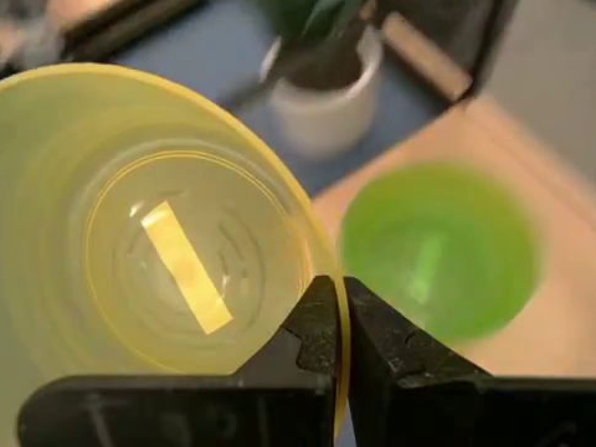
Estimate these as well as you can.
Query: Which one is less deep in the scene, point [568, 126] or point [414, 190]?
Result: Point [414, 190].
Query: Tell me: point [518, 174] or point [55, 49], which is nearer the camera?
Result: Point [518, 174].
Query: depth check: point [520, 359] vs point [111, 338], which is farther
Result: Point [520, 359].
Query: Can you tell how far point [90, 30] is from the camera?
Result: Around 51.3 centimetres.
Query: Tell me the distance between point [414, 190] and point [518, 174].
Result: Around 9.3 centimetres.
